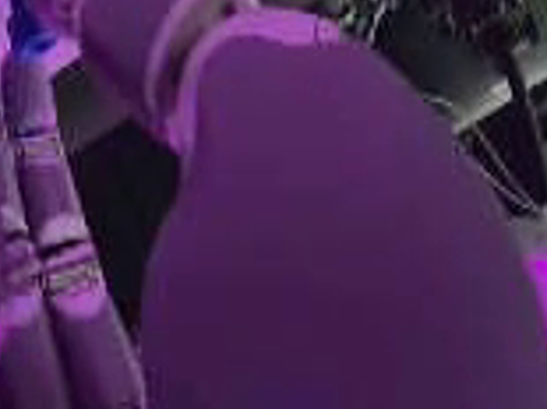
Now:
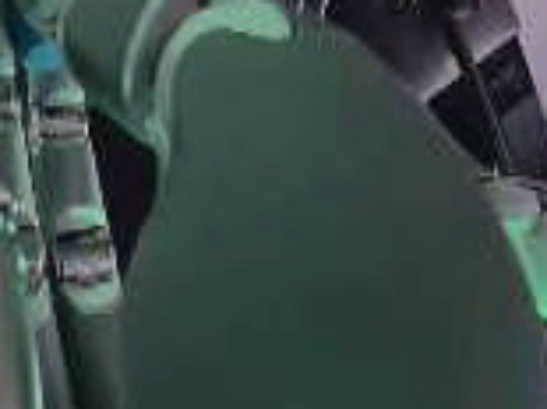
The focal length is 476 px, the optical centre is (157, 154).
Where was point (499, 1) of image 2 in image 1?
out of view
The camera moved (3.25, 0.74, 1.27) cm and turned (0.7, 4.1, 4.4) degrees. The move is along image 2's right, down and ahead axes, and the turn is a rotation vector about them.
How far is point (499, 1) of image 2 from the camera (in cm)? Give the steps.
Same point in image 1: out of view, so can't triangulate
Depth ≈ 129.8 cm
